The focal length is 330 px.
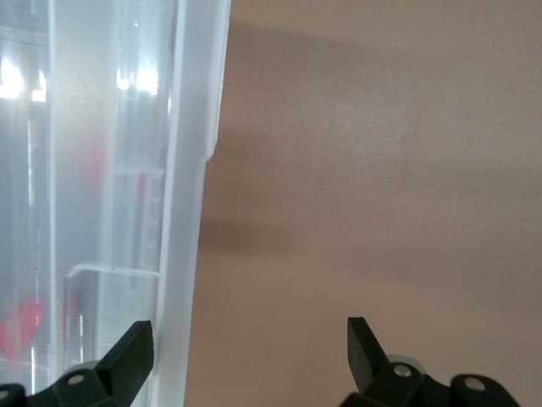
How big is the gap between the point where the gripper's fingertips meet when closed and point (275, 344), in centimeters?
20.6

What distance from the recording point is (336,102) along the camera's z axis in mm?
295

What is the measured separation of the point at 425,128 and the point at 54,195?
30.0cm

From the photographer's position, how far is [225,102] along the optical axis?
0.291 meters

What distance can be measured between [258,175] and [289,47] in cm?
11.4

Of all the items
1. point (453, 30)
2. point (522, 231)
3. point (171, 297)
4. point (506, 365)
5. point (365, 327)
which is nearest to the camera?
point (365, 327)

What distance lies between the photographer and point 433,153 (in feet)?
1.009

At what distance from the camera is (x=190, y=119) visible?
0.146m

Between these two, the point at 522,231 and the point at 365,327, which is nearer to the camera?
the point at 365,327

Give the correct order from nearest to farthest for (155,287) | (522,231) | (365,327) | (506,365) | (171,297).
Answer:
(365,327)
(171,297)
(155,287)
(522,231)
(506,365)

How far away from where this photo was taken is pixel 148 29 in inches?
6.82

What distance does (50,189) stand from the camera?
19.6 cm

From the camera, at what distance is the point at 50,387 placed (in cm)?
10.2

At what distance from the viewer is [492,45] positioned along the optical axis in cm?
28.8

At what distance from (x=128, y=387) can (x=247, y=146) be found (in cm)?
21.8

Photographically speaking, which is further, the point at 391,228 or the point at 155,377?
the point at 391,228

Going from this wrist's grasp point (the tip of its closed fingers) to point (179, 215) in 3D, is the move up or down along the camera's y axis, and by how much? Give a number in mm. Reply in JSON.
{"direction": "up", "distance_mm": 55}

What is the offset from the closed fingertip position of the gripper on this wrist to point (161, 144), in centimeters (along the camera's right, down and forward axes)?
(-5.3, -9.4, 2.4)

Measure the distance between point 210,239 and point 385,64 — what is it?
228 mm

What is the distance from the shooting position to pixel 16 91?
8.13 inches

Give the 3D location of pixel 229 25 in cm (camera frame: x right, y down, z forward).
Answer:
(-3.7, -15.3, 27.7)

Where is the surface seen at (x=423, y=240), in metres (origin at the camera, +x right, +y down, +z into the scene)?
(0.151, 0.036, 0.327)

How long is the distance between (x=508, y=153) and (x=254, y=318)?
0.298 meters

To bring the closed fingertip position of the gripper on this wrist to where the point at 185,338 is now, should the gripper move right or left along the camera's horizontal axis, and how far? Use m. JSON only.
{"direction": "left", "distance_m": 0.033}

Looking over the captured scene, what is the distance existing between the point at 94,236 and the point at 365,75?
0.251m

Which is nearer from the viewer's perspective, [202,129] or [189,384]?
[202,129]

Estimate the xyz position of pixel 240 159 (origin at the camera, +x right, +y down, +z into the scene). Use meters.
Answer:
(-0.031, -0.042, 0.304)
